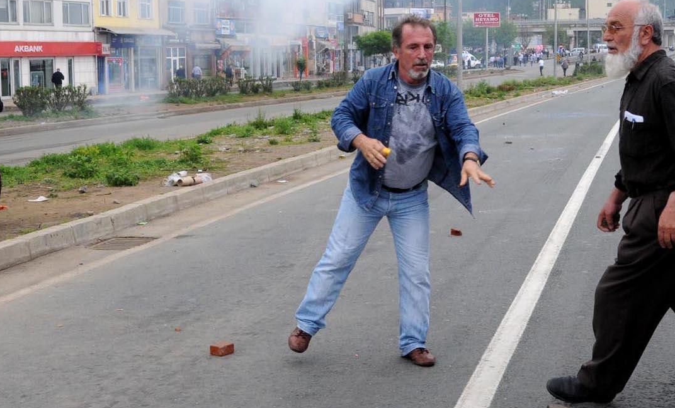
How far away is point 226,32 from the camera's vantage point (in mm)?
49131

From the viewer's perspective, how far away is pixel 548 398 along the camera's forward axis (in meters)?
4.61

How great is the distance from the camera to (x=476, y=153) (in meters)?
4.84

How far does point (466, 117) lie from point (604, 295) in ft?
3.94

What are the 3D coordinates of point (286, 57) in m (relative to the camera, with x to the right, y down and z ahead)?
(-3.19, -9.23, 65.00)

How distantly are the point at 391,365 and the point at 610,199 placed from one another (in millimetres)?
1394

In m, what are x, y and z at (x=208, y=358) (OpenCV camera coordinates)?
(-0.68, 0.81, 5.42)

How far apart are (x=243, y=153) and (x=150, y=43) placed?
3719cm

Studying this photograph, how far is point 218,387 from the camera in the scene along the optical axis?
4.88 m

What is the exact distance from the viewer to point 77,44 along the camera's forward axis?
4872 cm

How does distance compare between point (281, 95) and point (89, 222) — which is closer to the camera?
point (89, 222)

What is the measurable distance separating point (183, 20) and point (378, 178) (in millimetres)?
46356

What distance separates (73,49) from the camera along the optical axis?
159 feet

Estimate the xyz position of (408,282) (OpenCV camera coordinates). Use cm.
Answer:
(36, 40, 521)

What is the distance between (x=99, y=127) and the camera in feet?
92.4

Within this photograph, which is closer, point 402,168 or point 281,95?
point 402,168

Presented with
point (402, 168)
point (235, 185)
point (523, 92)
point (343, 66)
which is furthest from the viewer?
point (343, 66)

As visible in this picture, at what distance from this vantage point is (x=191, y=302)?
672cm

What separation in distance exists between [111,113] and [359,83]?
28.4 metres

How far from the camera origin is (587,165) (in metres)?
14.7

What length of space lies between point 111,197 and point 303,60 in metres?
49.4

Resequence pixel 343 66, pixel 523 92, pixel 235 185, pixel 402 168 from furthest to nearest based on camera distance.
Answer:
pixel 343 66 > pixel 523 92 > pixel 235 185 > pixel 402 168

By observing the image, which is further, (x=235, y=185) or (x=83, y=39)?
(x=83, y=39)
